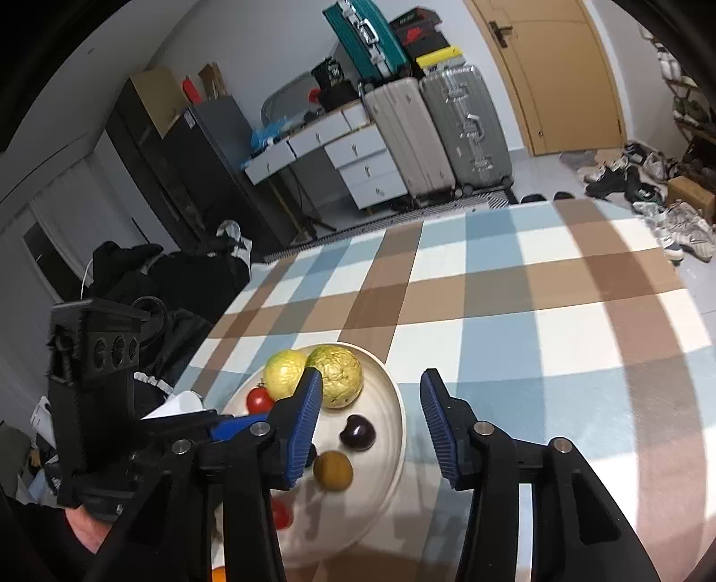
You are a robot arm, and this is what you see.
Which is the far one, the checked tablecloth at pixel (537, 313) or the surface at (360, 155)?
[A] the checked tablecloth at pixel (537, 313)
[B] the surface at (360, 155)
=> [B]
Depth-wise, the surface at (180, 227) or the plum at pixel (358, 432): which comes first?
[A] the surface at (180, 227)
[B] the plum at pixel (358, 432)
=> [B]
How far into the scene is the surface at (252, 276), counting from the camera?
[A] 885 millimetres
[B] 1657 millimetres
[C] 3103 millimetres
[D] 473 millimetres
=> [A]
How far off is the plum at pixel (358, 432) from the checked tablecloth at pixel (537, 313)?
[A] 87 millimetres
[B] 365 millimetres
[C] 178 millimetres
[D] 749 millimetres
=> [C]
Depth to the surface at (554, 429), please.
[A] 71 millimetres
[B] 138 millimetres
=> [B]
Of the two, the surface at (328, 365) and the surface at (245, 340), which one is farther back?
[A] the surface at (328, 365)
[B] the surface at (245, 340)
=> [B]
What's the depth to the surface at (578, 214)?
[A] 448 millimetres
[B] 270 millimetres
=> [B]
